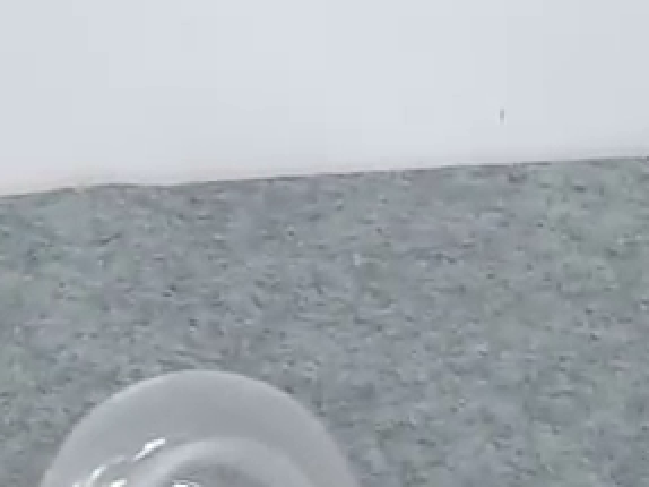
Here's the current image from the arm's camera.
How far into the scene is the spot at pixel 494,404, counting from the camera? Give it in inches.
15.8 inches
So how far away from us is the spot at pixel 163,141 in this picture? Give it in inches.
19.2 inches
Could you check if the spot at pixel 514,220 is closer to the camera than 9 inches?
no
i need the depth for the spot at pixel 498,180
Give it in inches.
20.9 inches
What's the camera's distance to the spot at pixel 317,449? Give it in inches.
5.3 inches
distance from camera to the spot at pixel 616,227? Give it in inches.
20.0 inches
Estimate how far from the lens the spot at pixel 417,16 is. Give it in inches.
19.1 inches
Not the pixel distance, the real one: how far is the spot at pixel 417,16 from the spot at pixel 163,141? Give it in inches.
5.1 inches
